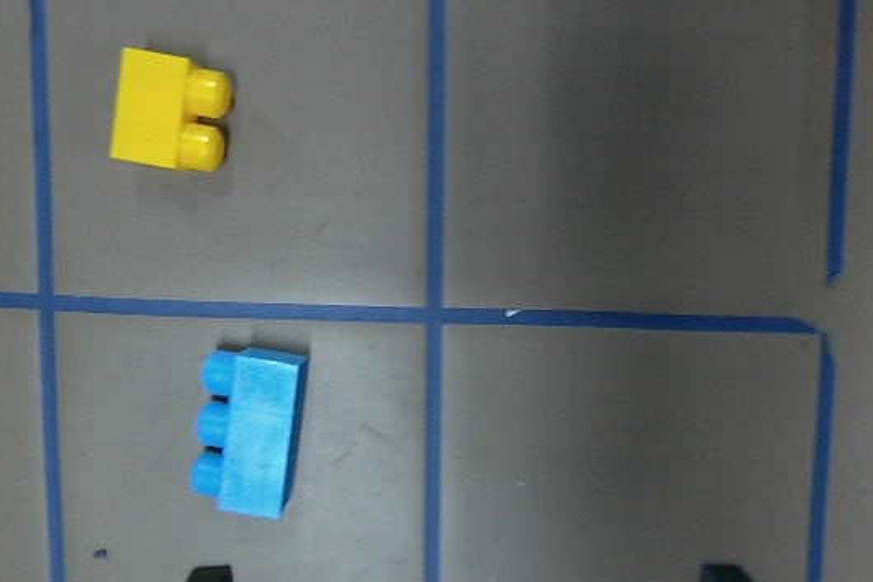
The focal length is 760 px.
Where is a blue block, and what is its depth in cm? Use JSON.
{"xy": [253, 420], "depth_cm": 44.6}
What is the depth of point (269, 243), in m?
0.467
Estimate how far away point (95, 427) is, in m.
0.481
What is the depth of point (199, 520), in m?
0.486
